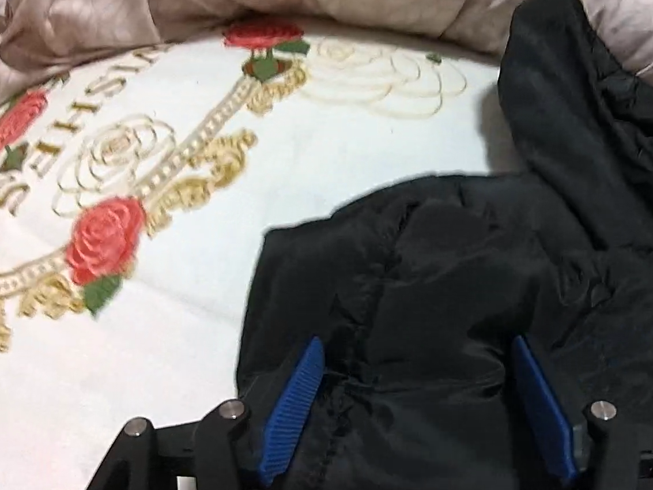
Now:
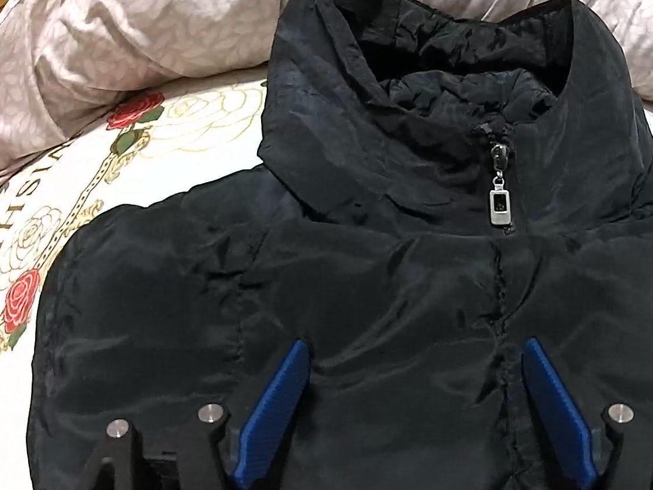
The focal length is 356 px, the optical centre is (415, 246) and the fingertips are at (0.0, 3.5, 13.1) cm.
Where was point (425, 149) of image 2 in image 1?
out of view
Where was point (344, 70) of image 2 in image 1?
[596, 106]
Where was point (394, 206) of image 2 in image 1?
out of view
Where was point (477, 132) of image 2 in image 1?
out of view
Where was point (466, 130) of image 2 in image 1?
out of view
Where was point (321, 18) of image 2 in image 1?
[574, 44]
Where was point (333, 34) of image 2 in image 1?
[588, 67]
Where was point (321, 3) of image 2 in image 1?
[576, 29]
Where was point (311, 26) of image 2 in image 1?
[556, 44]
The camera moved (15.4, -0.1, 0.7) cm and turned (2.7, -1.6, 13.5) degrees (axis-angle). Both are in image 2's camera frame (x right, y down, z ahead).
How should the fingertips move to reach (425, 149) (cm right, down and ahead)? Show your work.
Same point in image 1: out of view, so can't triangulate
Estimated depth ≈ 18.8 cm
Right of the camera ≈ 0.5 cm
Down from the camera ≈ -5.3 cm
Offset = (right, down, depth) - fingertips = (0.5, -5.3, 18.8) - (0.0, 3.5, 13.1) = (0.5, -8.8, 5.7) cm
Between the fingers? no
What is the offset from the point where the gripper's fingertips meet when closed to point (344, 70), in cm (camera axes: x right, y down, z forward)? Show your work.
Same point in image 1: (596, 106)
Lens distortion: too large to triangulate
Estimated depth ≈ 20.9 cm
Right of the camera ≈ -4.7 cm
Down from the camera ≈ -11.6 cm
Offset = (right, down, depth) - fingertips = (-4.7, -11.6, 20.9) - (0.0, 3.5, 13.1) = (-4.7, -15.1, 7.8) cm
Between the fingers? no
